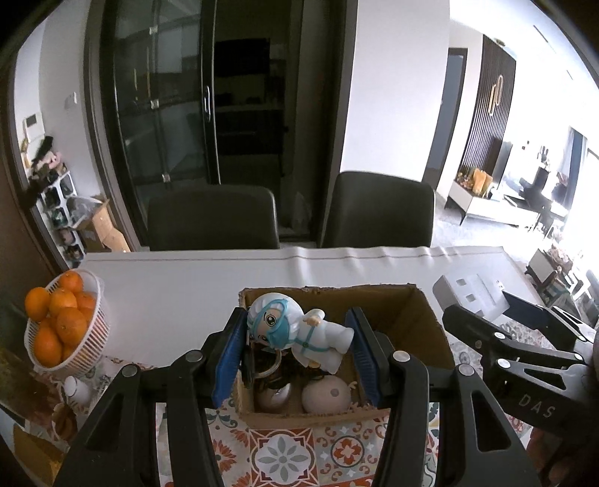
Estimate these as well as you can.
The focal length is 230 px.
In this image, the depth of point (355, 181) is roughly 68 cm.
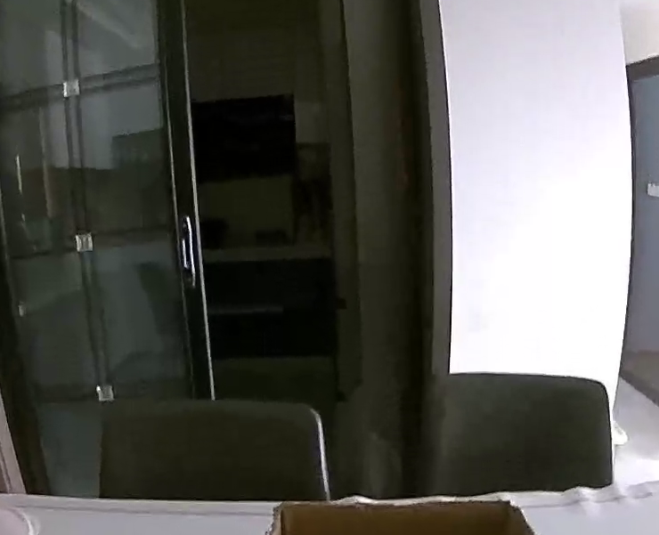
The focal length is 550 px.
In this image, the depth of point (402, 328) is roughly 181 cm.
